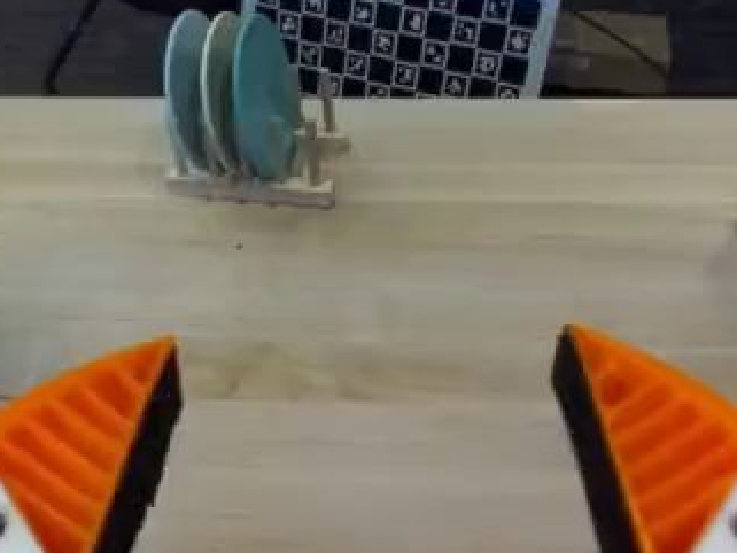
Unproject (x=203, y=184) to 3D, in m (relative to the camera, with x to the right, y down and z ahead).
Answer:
(-0.125, -0.069, 0.632)

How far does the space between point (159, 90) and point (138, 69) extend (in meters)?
0.133

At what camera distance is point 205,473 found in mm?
473

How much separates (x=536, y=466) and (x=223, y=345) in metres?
0.208

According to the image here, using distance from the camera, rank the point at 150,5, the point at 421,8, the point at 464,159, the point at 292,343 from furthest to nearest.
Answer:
the point at 150,5
the point at 421,8
the point at 464,159
the point at 292,343

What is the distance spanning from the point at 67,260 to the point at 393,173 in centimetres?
25.2

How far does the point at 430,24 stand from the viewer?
1625 millimetres

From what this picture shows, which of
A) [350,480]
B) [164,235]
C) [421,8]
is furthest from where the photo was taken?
[421,8]

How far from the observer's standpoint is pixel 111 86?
2416 millimetres

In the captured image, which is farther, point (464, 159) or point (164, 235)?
point (464, 159)

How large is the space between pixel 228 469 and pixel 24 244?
0.250 metres

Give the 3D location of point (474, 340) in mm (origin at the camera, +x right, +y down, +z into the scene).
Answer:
(68, 42, 542)

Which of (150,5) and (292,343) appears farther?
(150,5)

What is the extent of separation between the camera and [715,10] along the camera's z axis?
271.6 cm

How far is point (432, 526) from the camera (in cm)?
45.2

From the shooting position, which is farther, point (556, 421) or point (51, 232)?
point (51, 232)

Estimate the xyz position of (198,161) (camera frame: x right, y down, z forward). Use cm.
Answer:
(-12.3, -8.3, 60.4)

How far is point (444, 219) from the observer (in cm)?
62.3

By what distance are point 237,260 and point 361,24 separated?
1.189 meters

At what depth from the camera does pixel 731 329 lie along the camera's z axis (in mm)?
550

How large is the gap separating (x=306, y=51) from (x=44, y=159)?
1140 millimetres

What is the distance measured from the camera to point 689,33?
2616 millimetres

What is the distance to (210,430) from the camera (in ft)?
1.617
